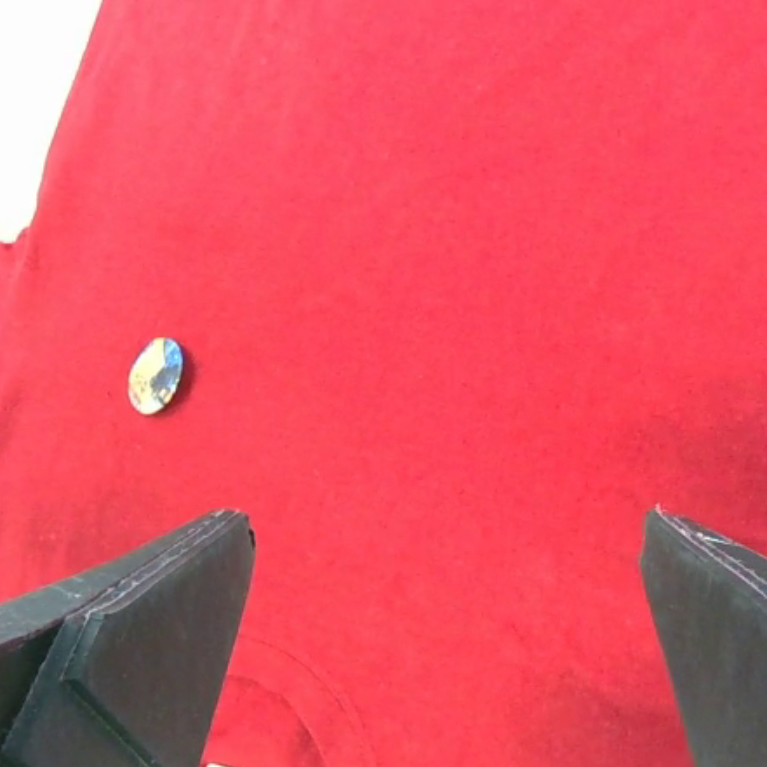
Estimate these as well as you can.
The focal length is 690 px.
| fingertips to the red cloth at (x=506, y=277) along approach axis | 0.189 meters |
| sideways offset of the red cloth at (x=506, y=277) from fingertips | 0.033 meters to the right |
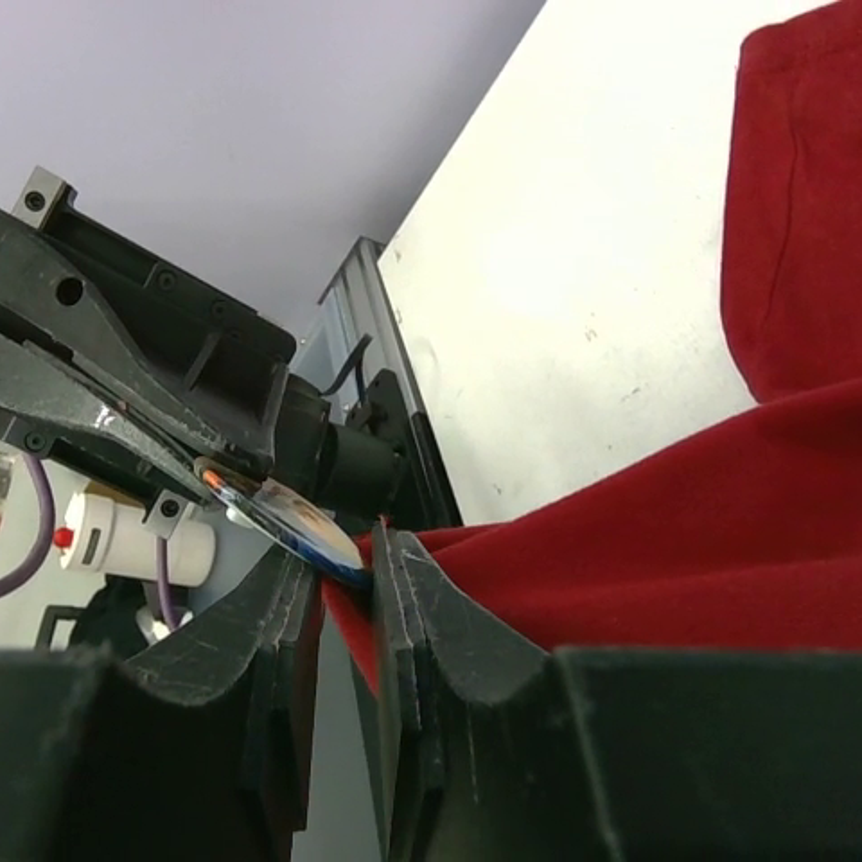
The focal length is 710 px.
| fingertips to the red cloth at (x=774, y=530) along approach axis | 0.058 meters |
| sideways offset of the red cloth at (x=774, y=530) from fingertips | 0.162 meters to the right |
